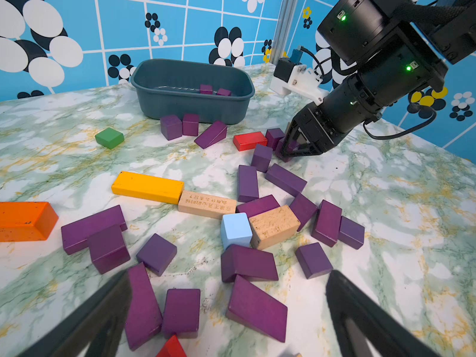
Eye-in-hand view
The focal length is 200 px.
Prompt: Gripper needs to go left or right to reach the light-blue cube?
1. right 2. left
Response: 1

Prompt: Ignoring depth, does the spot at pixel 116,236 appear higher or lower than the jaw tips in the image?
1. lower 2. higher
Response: 2

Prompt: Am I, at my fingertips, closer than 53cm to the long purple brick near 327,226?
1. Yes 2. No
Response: 1

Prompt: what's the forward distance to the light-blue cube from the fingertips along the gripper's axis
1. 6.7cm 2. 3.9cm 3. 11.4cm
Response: 3

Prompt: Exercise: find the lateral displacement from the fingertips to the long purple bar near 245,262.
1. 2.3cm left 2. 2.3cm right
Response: 2

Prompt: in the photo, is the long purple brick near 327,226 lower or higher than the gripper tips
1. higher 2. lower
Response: 1

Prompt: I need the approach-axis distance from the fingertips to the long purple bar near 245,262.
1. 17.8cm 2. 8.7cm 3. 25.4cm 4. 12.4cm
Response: 2

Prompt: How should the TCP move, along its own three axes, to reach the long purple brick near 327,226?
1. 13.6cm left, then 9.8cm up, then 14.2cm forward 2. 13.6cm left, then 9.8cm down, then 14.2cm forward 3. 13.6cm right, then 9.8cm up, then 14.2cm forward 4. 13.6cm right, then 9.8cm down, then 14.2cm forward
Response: 4

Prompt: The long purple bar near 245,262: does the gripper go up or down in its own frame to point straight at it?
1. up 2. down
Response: 2

